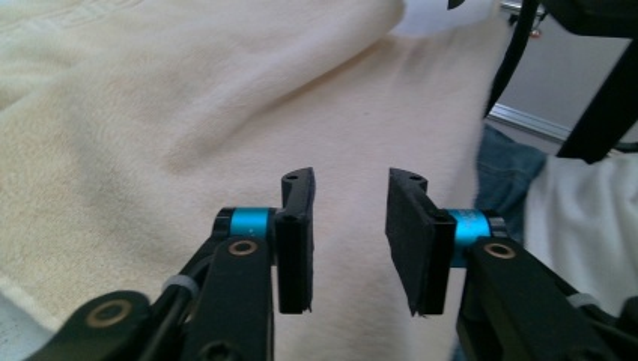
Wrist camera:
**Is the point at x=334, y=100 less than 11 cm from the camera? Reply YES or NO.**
NO

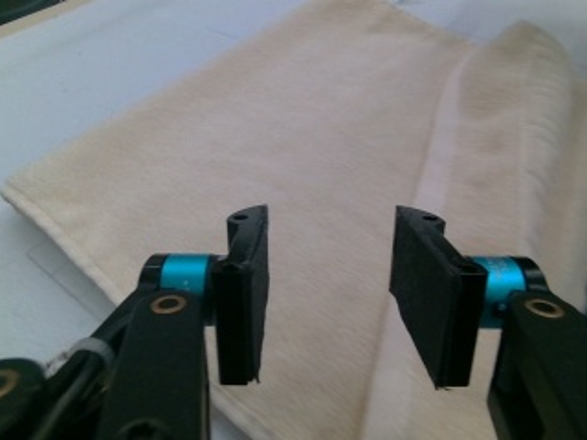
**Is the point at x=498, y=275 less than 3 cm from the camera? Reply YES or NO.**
NO

